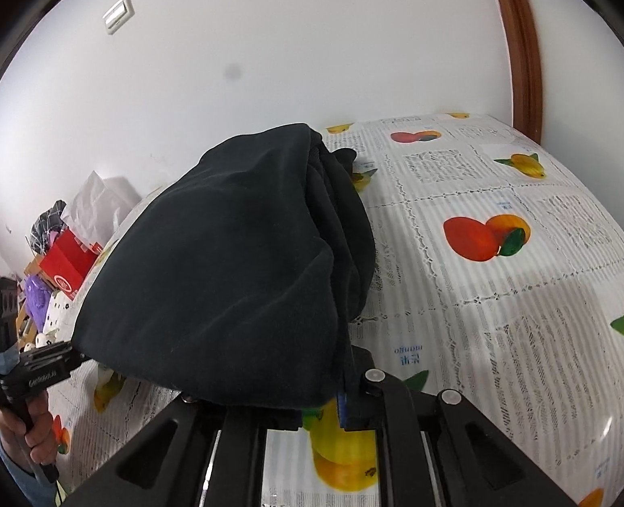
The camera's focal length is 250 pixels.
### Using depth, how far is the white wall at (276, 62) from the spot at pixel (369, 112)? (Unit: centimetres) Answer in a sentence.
The distance from the white wall at (276, 62) to the spot at pixel (369, 112) is 21.0 centimeters.

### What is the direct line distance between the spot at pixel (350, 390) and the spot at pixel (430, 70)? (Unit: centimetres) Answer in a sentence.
The real-world distance between the spot at pixel (350, 390) and the spot at pixel (430, 70) is approximately 53.5 centimeters.

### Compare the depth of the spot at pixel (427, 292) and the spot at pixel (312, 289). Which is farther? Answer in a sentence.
Of the spot at pixel (427, 292) and the spot at pixel (312, 289), the more remote from the camera is the spot at pixel (427, 292).

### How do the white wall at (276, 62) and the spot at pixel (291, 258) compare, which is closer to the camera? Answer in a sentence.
The nearer to the camera, of the white wall at (276, 62) and the spot at pixel (291, 258), is the spot at pixel (291, 258).

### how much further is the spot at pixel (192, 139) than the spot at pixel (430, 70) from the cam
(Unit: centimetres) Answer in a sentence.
Measured from the camera, the spot at pixel (192, 139) sits behind the spot at pixel (430, 70) by 14.1 centimeters.

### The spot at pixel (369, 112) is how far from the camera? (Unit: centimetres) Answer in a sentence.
The spot at pixel (369, 112) appears at a camera distance of 43.3 centimeters.

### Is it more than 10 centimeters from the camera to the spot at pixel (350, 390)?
No

